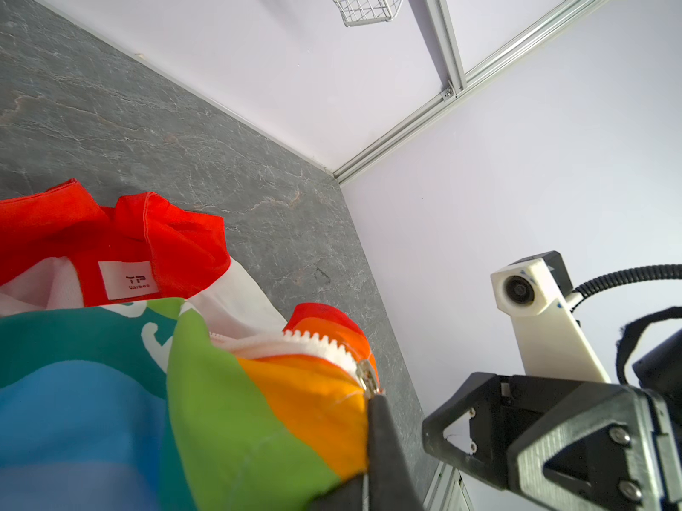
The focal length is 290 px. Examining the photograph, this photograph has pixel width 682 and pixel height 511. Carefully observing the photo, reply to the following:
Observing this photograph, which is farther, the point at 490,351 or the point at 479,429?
the point at 490,351

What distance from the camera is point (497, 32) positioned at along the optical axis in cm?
60.6

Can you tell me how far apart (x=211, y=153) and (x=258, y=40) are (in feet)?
0.634

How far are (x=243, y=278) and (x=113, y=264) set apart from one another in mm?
115

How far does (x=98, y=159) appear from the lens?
12.07 inches

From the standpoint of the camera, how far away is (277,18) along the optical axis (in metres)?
0.454

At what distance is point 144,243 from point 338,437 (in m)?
0.272

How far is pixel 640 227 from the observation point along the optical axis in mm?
535

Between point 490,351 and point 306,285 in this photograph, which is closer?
point 306,285

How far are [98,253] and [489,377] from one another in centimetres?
31.3

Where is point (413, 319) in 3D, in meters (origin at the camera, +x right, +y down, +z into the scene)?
(0.193, 0.157, 0.744)

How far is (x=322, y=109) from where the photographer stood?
640 millimetres

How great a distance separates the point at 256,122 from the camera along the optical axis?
61.5 cm

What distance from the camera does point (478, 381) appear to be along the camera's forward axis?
0.200 m

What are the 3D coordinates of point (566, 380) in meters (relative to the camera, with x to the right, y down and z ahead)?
(0.136, 0.070, 0.164)

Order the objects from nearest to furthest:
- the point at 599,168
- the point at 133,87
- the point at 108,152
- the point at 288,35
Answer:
1. the point at 108,152
2. the point at 133,87
3. the point at 288,35
4. the point at 599,168

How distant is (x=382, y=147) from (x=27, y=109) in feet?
2.223

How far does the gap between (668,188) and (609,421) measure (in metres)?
0.671

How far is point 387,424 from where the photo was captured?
0.250 feet

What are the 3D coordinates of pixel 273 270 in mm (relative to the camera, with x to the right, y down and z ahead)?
(-102, 21, 447)

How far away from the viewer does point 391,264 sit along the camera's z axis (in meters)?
0.784

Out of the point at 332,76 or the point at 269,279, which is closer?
the point at 269,279

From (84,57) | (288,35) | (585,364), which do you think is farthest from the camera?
(288,35)
